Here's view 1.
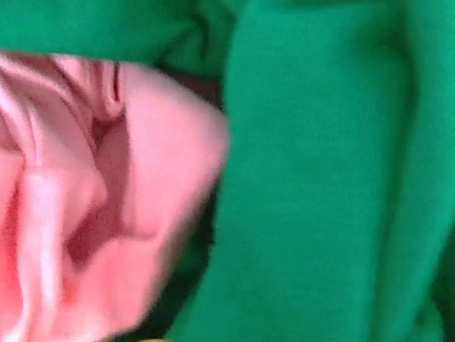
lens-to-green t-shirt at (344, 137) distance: 8 centimetres
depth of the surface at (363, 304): 7 centimetres
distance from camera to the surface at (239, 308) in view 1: 7 centimetres
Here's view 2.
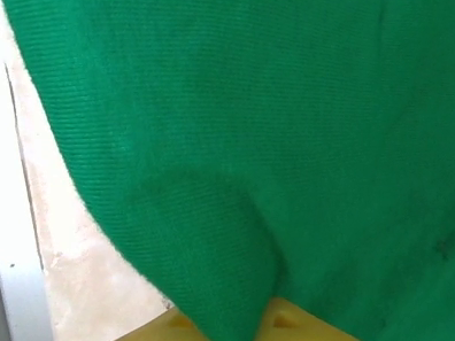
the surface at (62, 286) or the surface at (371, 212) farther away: The surface at (62, 286)
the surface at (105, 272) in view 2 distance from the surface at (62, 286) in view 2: 2 centimetres
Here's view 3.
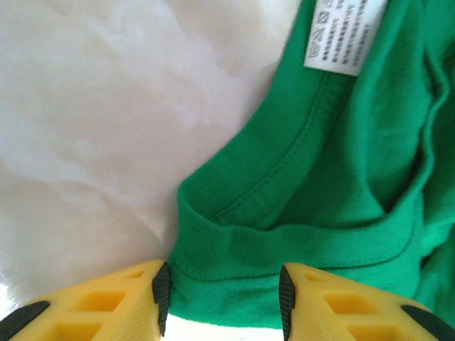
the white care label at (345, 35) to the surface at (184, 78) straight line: 5 centimetres
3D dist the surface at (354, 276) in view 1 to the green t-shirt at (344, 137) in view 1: 2 centimetres
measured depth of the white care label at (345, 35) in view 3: 9 centimetres
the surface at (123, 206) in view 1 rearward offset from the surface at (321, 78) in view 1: 4 centimetres
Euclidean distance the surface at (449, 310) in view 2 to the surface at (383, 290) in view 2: 3 centimetres
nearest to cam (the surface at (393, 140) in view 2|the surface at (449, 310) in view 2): The surface at (393, 140) in view 2
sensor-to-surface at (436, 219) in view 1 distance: 7 centimetres
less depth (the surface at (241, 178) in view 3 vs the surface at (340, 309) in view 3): The surface at (340, 309) in view 3
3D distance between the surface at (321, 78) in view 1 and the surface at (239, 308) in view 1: 4 centimetres
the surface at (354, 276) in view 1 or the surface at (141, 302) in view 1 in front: The surface at (354, 276) in view 1
